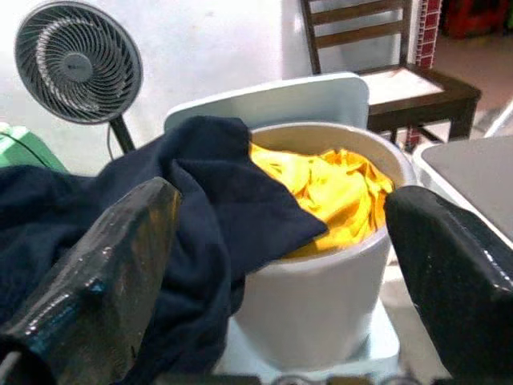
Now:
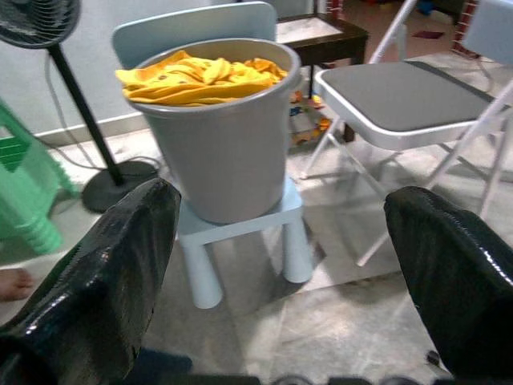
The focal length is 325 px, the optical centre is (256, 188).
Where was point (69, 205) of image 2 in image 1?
hidden
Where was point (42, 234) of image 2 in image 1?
hidden
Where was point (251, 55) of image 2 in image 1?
[336, 146]
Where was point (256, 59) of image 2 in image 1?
[341, 151]
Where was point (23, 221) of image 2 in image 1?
hidden
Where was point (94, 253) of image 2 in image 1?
on the gripper
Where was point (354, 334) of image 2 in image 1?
out of view
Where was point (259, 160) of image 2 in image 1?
[347, 312]
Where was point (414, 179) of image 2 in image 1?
out of view
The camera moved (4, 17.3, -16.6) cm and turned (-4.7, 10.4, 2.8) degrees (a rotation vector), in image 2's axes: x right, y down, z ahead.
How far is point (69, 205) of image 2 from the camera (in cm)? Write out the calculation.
Same point in image 1: hidden, so can't triangulate
Estimated depth ~ 126.9 cm
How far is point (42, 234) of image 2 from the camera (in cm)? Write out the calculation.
Same point in image 1: hidden, so can't triangulate
Estimated depth ~ 105.1 cm
